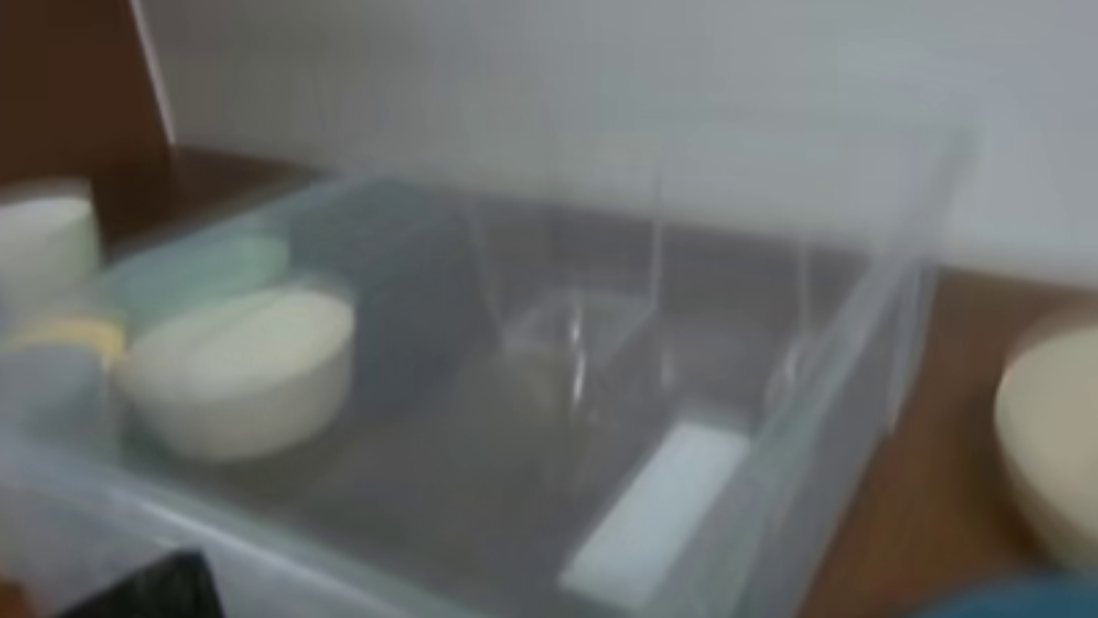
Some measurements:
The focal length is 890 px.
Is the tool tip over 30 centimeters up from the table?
No
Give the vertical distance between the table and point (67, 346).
11.0 centimeters
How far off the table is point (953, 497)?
0.0 centimeters
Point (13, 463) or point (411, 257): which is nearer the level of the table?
Point (411, 257)
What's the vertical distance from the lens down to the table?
26.1 centimeters
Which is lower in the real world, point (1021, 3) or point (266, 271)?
Point (266, 271)
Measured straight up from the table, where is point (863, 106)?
8.9 centimeters
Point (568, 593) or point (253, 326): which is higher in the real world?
Point (253, 326)
